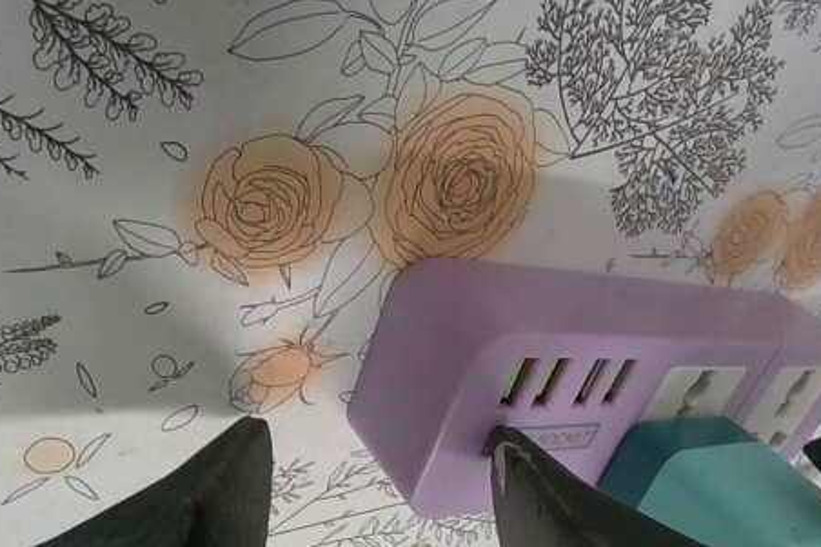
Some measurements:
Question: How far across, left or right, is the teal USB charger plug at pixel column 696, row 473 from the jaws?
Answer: Just about 71 millimetres right.

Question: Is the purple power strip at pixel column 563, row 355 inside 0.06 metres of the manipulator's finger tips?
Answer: Yes.

